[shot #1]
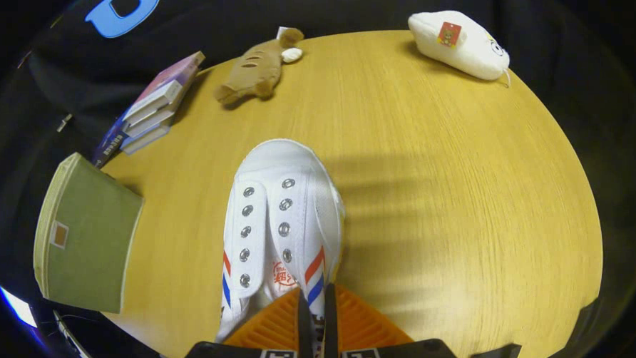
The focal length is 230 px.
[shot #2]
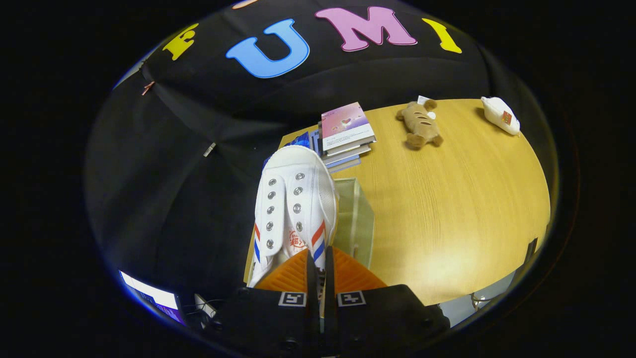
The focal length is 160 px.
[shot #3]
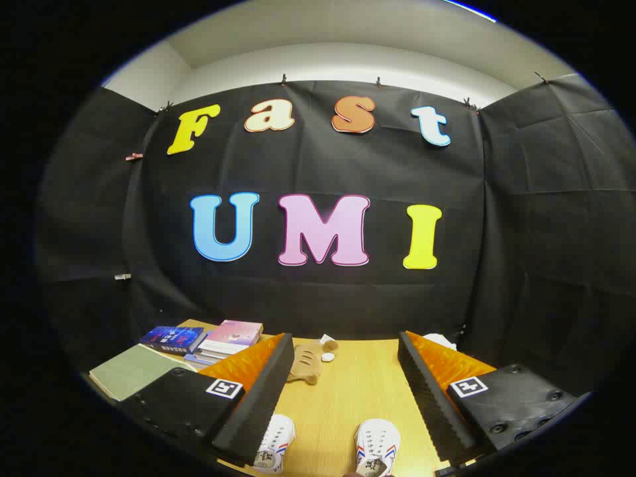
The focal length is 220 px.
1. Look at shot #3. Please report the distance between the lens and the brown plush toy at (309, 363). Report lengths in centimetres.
53.0 cm
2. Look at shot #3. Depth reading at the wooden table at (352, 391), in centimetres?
44.1 cm
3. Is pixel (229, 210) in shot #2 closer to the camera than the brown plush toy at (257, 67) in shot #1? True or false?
False
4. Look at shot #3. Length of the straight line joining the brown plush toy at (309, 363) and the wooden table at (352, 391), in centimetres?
15.5 cm
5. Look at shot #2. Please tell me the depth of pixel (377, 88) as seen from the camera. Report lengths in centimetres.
56.4 cm
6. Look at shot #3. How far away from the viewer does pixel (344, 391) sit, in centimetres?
44.4 cm
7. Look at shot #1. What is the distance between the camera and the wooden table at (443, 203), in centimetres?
21.3 cm
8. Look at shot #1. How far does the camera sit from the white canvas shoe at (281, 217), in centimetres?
13.8 cm
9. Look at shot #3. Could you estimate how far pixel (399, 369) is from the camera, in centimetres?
51.8 cm
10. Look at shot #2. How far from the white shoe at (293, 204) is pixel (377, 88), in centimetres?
71.5 cm
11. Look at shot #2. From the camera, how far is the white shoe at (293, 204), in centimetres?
13.9 cm
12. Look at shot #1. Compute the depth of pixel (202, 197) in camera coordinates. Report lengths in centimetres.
30.9 cm
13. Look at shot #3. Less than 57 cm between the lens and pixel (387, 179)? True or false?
False
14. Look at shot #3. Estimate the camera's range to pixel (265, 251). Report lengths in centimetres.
86.1 cm
